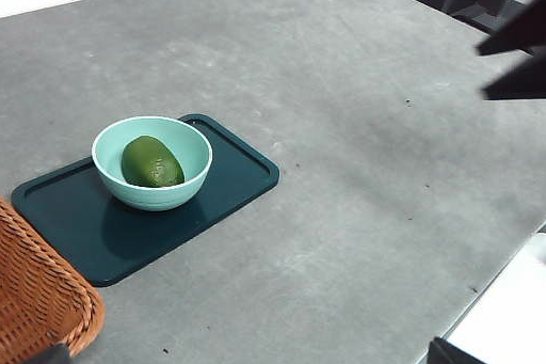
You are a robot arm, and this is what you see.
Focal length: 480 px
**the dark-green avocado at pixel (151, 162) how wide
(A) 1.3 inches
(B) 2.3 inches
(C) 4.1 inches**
B

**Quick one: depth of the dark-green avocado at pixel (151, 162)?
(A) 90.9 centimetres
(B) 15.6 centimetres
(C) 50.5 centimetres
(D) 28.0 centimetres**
C

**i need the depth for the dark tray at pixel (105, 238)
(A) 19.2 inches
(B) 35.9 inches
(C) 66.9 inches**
A

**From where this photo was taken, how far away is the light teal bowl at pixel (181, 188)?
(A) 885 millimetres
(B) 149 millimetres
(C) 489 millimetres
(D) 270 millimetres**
C

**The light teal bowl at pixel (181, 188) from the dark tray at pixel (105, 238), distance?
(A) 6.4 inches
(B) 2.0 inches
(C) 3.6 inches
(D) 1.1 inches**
C

